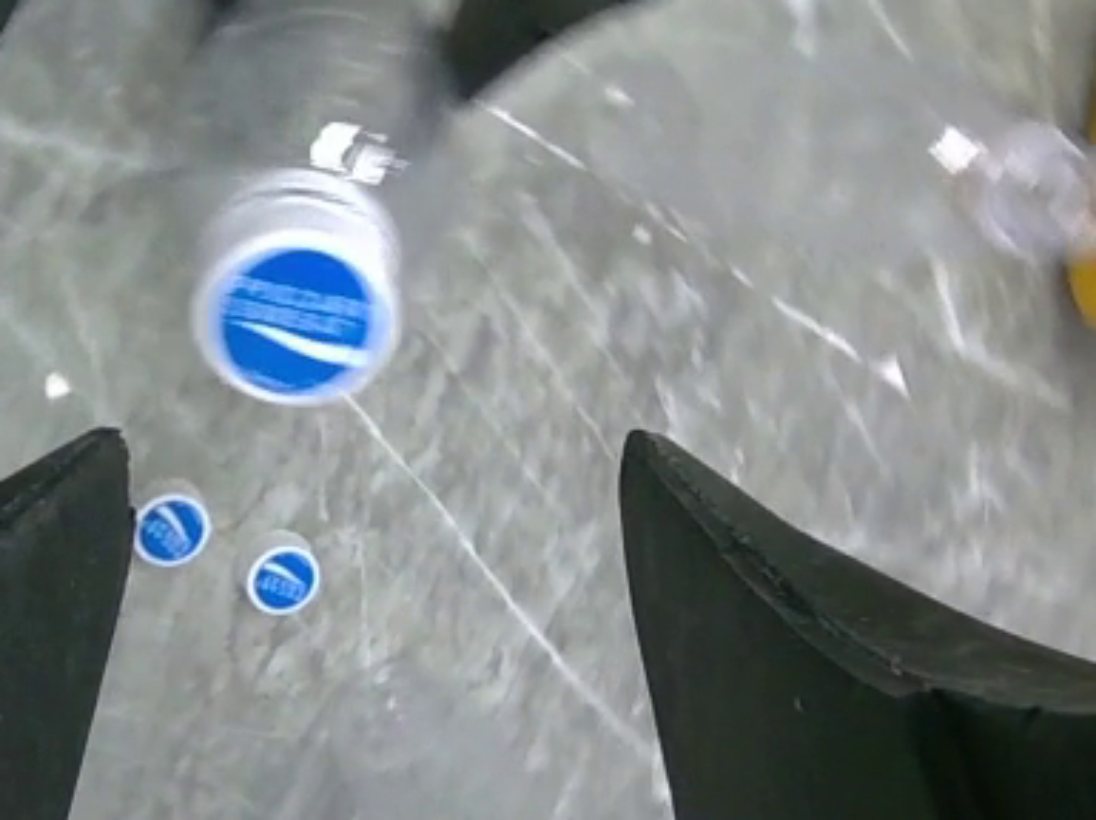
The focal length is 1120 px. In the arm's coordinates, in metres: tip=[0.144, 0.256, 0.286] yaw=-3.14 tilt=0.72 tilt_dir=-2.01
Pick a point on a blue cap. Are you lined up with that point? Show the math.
Blue cap: pixel (172, 533)
Where the gripper would land, going straight down: (319, 403)
Offset right in the picture ≈ 0.005 m (as if seen from straight overhead; perspective puts the point's pixel left of the landing spot)
Offset up in the picture ≈ -0.122 m
Picture right, in the arm's axes = (cos(yaw), sin(yaw)) = (cos(-3.14), sin(-3.14)) = (-1.000, -0.002)
Picture up, in the arm's axes = (-sin(yaw), cos(yaw)) = (0.002, -1.000)
Move = offset right × picture right + offset up × picture up = 0.005 × (-1.000, -0.002) + (-0.122) × (0.002, -1.000) = (-0.005, 0.122) m
New position = tip + move = (0.144, 0.256) + (-0.005, 0.122) = (0.139, 0.378) m
Distance to move = √((-0.005)² + 0.122²) = 0.122 m
Lined up (within 0.02 m)? 0.122 ≥ 0.02, so no
